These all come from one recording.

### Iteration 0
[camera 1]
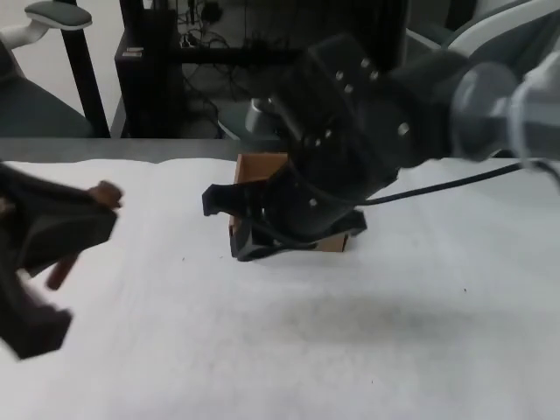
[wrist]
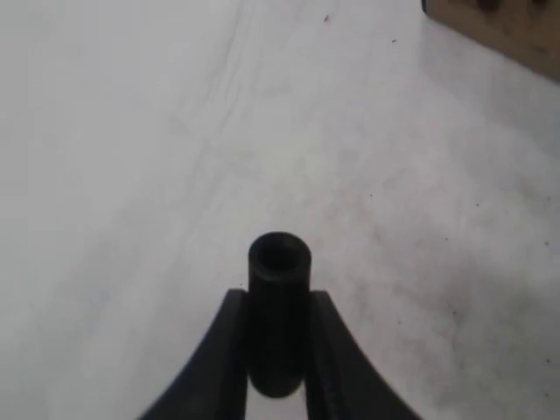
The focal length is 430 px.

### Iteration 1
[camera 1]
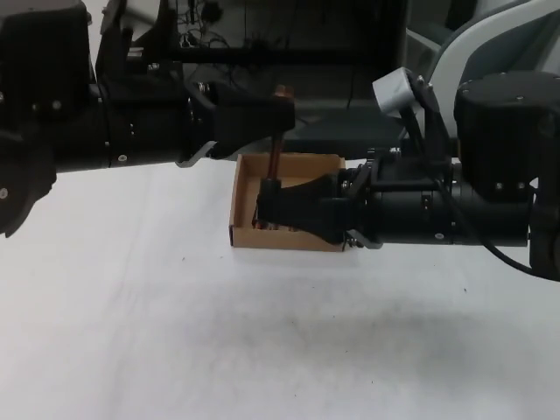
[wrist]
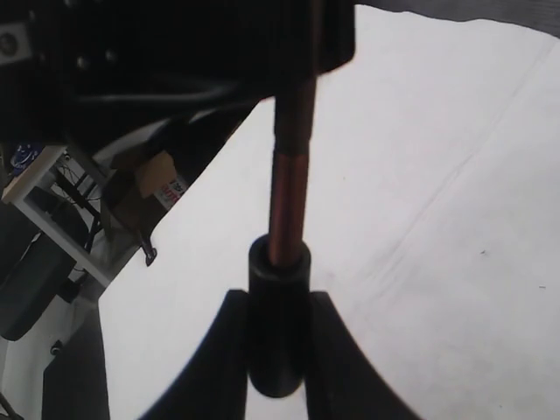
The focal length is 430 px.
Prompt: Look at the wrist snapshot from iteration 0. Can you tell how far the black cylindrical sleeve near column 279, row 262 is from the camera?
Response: 10.9 cm.

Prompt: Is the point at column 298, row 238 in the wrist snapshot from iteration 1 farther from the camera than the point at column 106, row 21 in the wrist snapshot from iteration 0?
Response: No.

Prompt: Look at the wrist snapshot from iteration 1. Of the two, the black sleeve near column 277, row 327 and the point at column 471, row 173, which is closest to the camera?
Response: The black sleeve near column 277, row 327.

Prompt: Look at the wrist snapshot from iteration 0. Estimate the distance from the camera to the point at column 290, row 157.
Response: 26.8 cm.

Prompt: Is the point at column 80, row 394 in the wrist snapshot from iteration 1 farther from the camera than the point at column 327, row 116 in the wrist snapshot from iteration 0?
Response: Yes.

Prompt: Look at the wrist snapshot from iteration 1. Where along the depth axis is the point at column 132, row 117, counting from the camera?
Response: 10.9 cm.

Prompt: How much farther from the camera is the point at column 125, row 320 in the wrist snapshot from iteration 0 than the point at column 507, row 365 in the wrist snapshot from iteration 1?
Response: 6.0 cm.

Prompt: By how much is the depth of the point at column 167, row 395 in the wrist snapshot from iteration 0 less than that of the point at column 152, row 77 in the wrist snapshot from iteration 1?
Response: 2.6 cm.

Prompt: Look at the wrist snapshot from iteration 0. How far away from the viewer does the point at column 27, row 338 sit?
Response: 37.0 cm.

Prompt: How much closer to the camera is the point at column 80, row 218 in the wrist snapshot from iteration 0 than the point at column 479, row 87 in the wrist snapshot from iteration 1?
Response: 7.7 cm.

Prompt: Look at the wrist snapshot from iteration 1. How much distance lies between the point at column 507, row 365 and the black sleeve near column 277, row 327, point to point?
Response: 22.1 cm.

